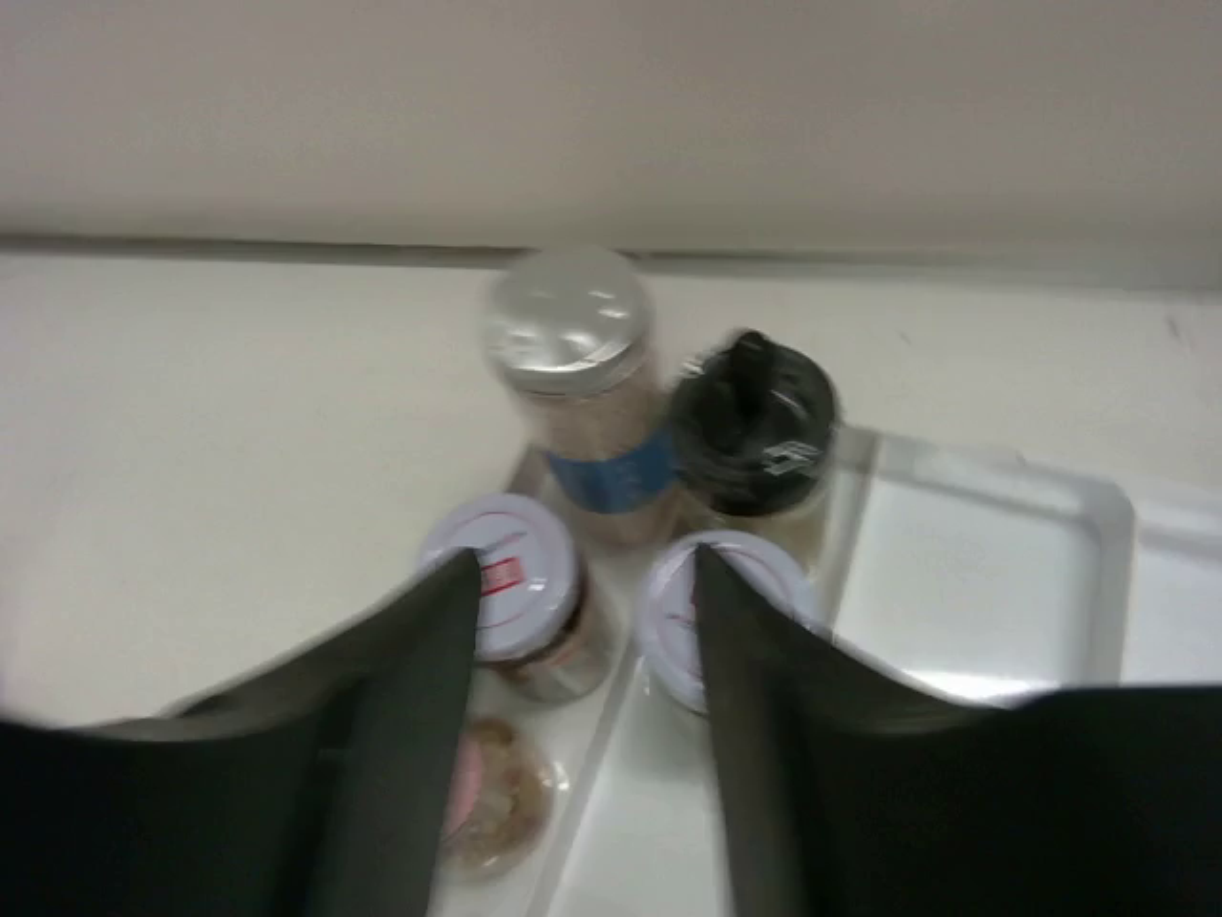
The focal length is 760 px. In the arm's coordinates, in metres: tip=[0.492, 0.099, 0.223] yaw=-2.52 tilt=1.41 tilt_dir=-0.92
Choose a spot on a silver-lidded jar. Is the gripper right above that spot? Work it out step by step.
Silver-lidded jar: at (569, 310)
Spot straight below the gripper: (656, 700)
Gap right in the image: about -0.019 m
Gap up in the image: about 0.113 m
Image right, in the arm's axes = (cos(yaw), sin(yaw)) = (cos(-2.52), sin(-2.52)) = (-0.813, -0.582)
Image up, in the arm's axes = (-sin(yaw), cos(yaw)) = (0.582, -0.813)
Move = gap right * image right + gap up * image up = -0.019 * (-0.813, -0.582) + 0.113 * (0.582, -0.813) = (0.081, -0.081) m
Goal = tip + move = (0.492, 0.099) + (0.081, -0.081) = (0.573, 0.018) m
Length of the move = sqrt(0.081^2 + (-0.081)^2) = 0.115 m
Lined up (within 0.02 m)? 0.115 >= 0.02, so no
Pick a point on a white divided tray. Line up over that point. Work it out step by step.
White divided tray: at (999, 577)
Spot straight below the gripper: (656, 700)
Gap right in the image: about 0.145 m
Gap up in the image: about 0.065 m
Image right, in the arm's axes = (cos(yaw), sin(yaw)) = (cos(-2.52), sin(-2.52)) = (-0.813, -0.582)
Image up, in the arm's axes = (-sin(yaw), cos(yaw)) = (0.582, -0.813)
Move = gap right * image right + gap up * image up = 0.145 * (-0.813, -0.582) + 0.065 * (0.582, -0.813) = (-0.080, -0.137) m
Goal = tip + move = (0.492, 0.099) + (-0.080, -0.137) = (0.412, -0.038) m
Length of the move = sqrt((-0.080)^2 + (-0.137)^2) = 0.159 m
Lined up to begin with (within 0.02 m)? 0.159 >= 0.02, so no
